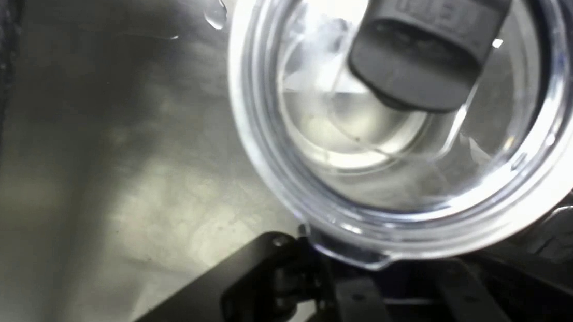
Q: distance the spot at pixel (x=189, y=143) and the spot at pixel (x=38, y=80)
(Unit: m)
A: 0.096 m
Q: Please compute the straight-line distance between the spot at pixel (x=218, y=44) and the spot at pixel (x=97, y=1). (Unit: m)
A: 0.071 m
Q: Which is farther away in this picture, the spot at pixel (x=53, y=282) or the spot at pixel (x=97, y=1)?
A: the spot at pixel (x=53, y=282)
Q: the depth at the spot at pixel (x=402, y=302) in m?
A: 0.095 m
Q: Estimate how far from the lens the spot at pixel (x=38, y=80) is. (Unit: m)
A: 0.232 m
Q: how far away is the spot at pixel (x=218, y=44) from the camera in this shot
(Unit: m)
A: 0.240 m
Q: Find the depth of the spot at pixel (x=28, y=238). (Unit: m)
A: 0.257 m
